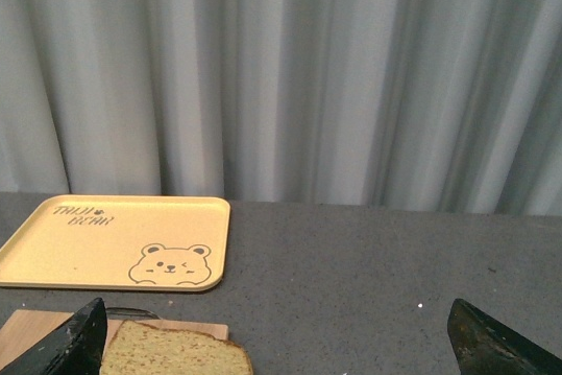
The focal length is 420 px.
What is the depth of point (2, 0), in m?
0.569
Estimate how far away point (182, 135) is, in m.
0.678
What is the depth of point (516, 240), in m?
0.618
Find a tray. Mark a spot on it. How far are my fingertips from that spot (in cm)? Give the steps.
Where the fingertips would meet: at (267, 309), depth ≈ 10.0 cm
Tray: at (136, 242), depth ≈ 60.7 cm
Forward = object depth - fingertip depth = 60.7 - 10.0 = 50.7 cm
Right of the fingertips ≈ -15.2 cm
Down from the fingertips ≈ 1.6 cm
Distance = √(forward² + right² + down²) = √(50.7² + (-15.2)² + 1.6²) = 53.0 cm
